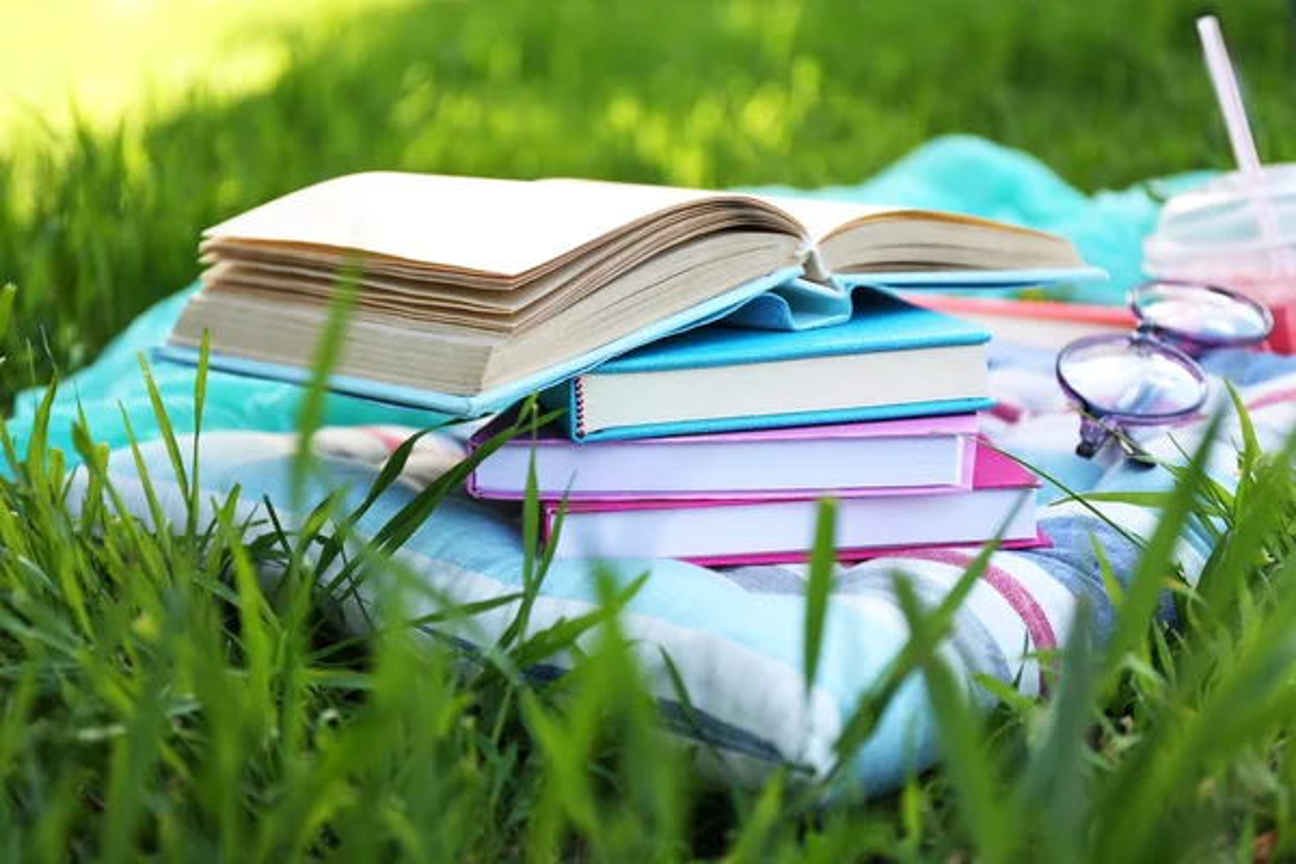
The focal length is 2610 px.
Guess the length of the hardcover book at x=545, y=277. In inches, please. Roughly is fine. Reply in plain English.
I'd put the hardcover book at x=545, y=277 at 11 inches.
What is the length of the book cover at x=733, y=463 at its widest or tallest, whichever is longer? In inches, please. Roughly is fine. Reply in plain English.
Best guess, 6 inches.
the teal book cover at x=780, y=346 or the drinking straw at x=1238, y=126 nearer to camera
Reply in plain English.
That would be the teal book cover.
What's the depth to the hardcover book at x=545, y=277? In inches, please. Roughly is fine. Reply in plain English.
About 33 inches.
